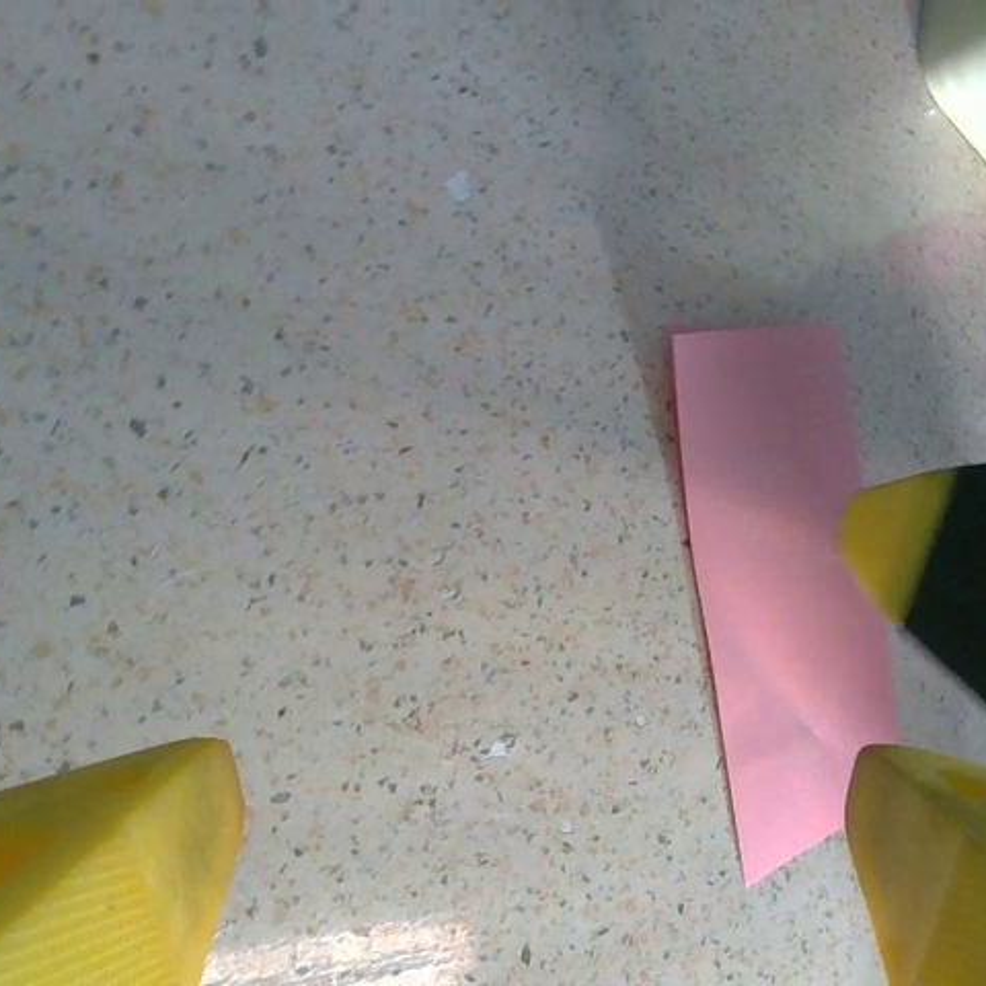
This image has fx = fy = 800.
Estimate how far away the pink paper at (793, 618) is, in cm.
31.1
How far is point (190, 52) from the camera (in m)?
0.195
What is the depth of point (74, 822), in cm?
7.2
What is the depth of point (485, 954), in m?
0.219
